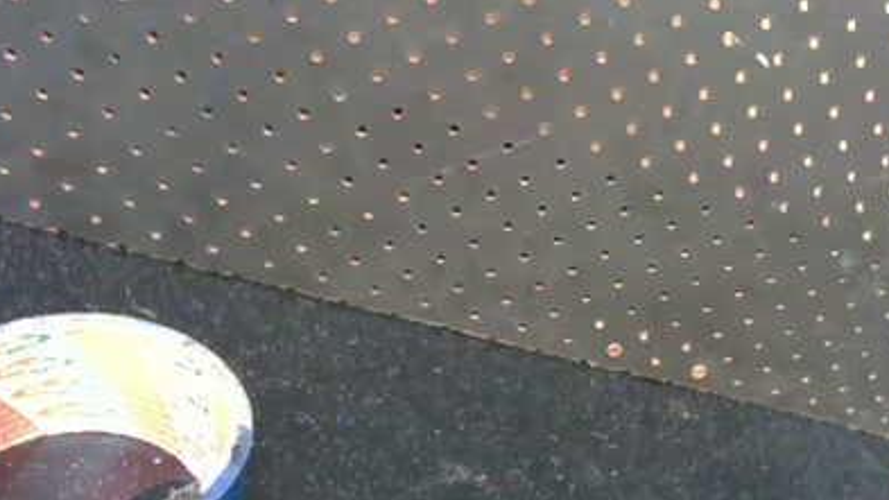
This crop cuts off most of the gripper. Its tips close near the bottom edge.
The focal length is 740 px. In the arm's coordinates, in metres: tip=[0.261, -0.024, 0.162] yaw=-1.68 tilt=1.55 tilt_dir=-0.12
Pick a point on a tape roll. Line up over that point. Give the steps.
Tape roll: pixel (57, 444)
Going straight down, the gripper lands: below the picture
Offset right in the picture ≈ -0.122 m
Offset up in the picture ≈ 0.112 m
Picture right, in the arm's axes = (cos(yaw), sin(yaw)) = (cos(-1.68), sin(-1.68)) = (-0.109, -0.994)
Picture up, in the arm's axes = (-sin(yaw), cos(yaw)) = (0.994, -0.109)
Move = offset right × picture right + offset up × picture up = -0.122 × (-0.109, -0.994) + 0.112 × (0.994, -0.109) = (0.125, 0.109) m
Goal = tip + move = (0.261, -0.024) + (0.125, 0.109) = (0.386, 0.085) m
Length of the move = √(0.125² + 0.109²) = 0.166 m
Lined up to begin with (within 0.02 m)? 0.166 ≥ 0.02, so no
